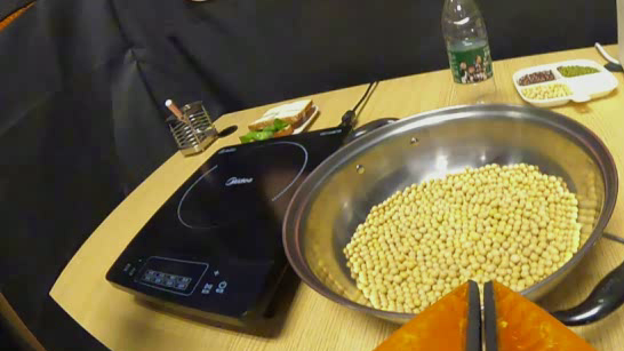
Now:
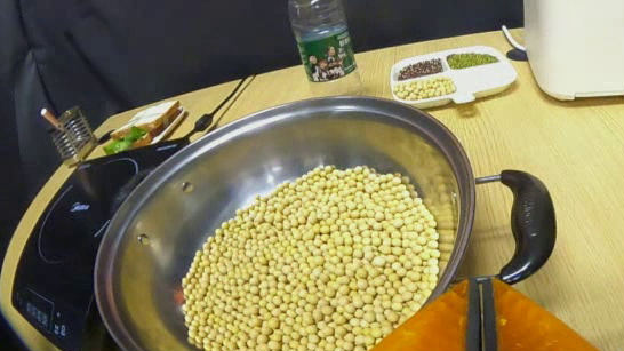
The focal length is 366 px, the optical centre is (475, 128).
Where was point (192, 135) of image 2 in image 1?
[345, 126]
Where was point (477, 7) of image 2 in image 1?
[575, 25]
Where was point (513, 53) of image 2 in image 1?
[609, 65]
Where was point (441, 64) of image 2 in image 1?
[553, 73]
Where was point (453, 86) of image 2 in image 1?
[569, 90]
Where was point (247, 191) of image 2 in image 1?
[418, 164]
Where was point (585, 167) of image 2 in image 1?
out of view
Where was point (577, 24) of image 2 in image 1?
out of view
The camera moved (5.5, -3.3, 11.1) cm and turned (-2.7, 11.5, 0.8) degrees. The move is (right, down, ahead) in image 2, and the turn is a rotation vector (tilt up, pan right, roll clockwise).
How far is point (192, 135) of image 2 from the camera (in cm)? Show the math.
Match in image 1: (345, 126)
Lens distortion: too large to triangulate
Estimated depth ≈ 38.7 cm
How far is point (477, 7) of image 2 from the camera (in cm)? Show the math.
Match in image 1: (575, 25)
Lens distortion: too large to triangulate
Estimated depth ≈ 66.4 cm
